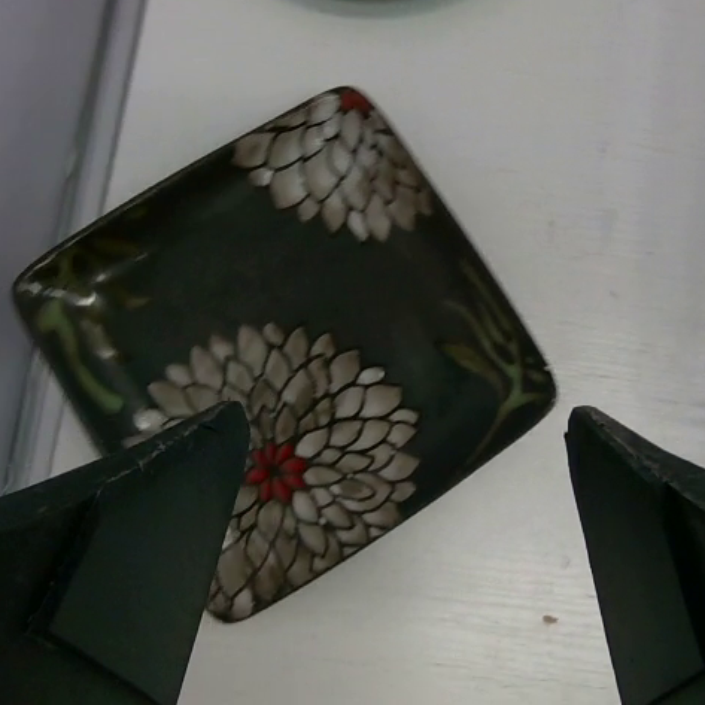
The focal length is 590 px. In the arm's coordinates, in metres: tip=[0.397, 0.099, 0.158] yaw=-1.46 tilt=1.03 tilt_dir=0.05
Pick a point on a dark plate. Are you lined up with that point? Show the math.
Dark plate: at (295, 279)
Spot straight below the gripper: (389, 427)
Offset right in the picture: about -0.046 m
Offset up in the picture: about 0.072 m
Picture right, in the arm's axes = (cos(yaw), sin(yaw)) = (cos(-1.46), sin(-1.46)) = (0.111, -0.994)
Picture up, in the arm's axes = (-sin(yaw), cos(yaw)) = (0.994, 0.111)
Move = offset right * picture right + offset up * picture up = -0.046 * (0.111, -0.994) + 0.072 * (0.994, 0.111) = (0.066, 0.054) m
New position = tip + move = (0.397, 0.099) + (0.066, 0.054) = (0.463, 0.153) m
Length of the move = sqrt(0.066^2 + 0.054^2) = 0.085 m
Lined up (within 0.02 m)? 0.085 >= 0.02, so no
